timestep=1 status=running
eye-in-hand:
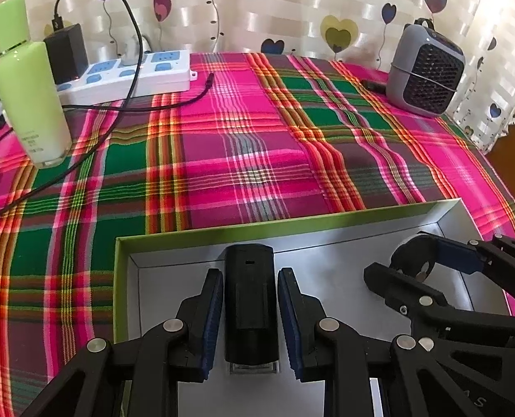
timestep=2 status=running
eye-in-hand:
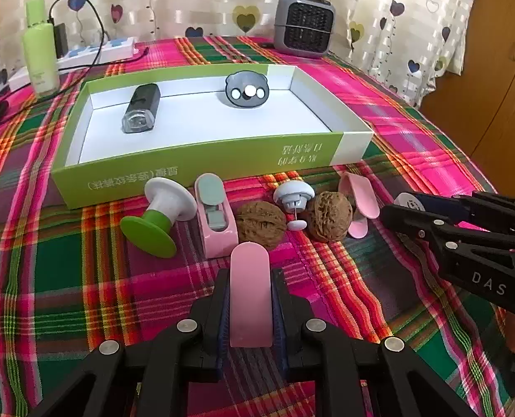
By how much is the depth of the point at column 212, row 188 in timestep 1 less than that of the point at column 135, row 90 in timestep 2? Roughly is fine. 4 cm
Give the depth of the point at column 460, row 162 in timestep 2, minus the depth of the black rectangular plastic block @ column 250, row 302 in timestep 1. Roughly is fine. 17 cm
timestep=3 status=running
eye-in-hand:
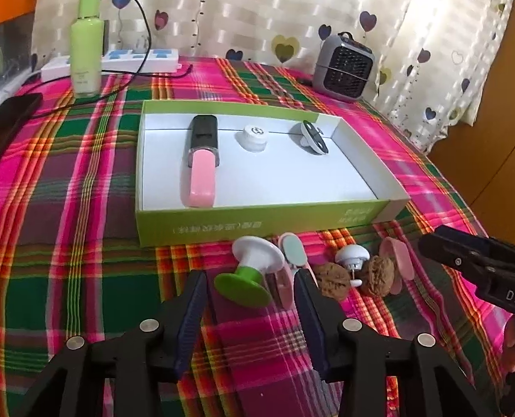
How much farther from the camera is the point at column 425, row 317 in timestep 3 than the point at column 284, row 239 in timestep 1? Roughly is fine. 3 cm
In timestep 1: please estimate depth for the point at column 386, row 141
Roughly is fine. 24 cm
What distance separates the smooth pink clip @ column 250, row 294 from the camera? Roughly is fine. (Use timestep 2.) 10 cm
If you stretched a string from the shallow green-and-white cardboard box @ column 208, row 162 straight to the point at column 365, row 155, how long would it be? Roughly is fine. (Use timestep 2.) 15 cm
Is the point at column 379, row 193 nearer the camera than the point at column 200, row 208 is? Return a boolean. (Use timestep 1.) False
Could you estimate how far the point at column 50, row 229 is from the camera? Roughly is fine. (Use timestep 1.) 14 cm
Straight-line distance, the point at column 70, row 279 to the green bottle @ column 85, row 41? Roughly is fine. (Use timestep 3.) 28 cm
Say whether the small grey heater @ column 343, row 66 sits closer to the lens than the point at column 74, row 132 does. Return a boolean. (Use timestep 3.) False
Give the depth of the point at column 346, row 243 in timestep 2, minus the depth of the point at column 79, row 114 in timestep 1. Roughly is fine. -5 cm
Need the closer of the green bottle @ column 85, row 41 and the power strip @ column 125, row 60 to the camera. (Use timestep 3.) The green bottle
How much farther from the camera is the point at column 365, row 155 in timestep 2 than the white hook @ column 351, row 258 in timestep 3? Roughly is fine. 6 cm
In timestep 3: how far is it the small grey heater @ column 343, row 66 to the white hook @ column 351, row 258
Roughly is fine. 41 cm
